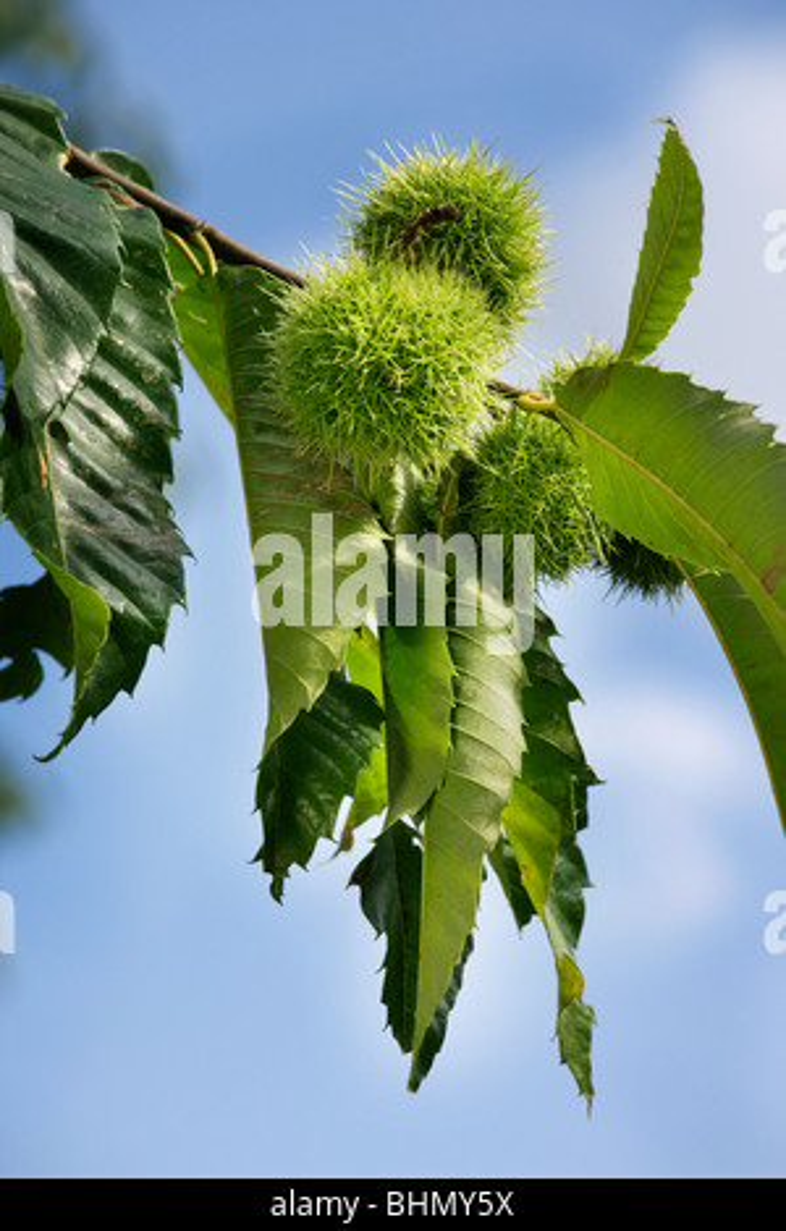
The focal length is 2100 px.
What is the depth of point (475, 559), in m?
0.572
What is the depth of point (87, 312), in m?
0.472
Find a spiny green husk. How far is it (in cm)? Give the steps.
Pixel: (383, 362)
Edge pixels: (273, 349), (491, 373)
Size in pixels = sqrt((491 - 273)**2 + (373 - 349)**2) = 219 px
Physical size ~ 5.5 cm
Distance = focal length * physical size / size in pixels = 2100 * 5.5 / 219 = 52.7 cm
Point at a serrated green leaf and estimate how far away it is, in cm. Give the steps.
Pixel: (292, 509)
Edge pixels: (244, 268), (313, 703)
Size in pixels = sqrt((313 - 244)**2 + (703 - 268)**2) = 440 px
Physical size ~ 11.5 cm
Distance = focal length * physical size / size in pixels = 2100 * 11.5 / 440 = 54.9 cm
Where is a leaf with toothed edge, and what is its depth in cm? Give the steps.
Pixel: (465, 800)
Edge pixels: (412, 1077), (475, 601)
Size in pixels = sqrt((475 - 412)**2 + (1077 - 601)**2) = 480 px
Physical size ~ 12.1 cm
Distance = focal length * physical size / size in pixels = 2100 * 12.1 / 480 = 52.9 cm
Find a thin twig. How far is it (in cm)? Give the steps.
Pixel: (250, 255)
Edge pixels: (66, 161), (554, 417)
Size in pixels = sqrt((554 - 66)**2 + (417 - 161)**2) = 551 px
Physical size ~ 15.2 cm
Distance = focal length * physical size / size in pixels = 2100 * 15.2 / 551 = 57.9 cm
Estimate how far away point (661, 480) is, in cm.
50.9
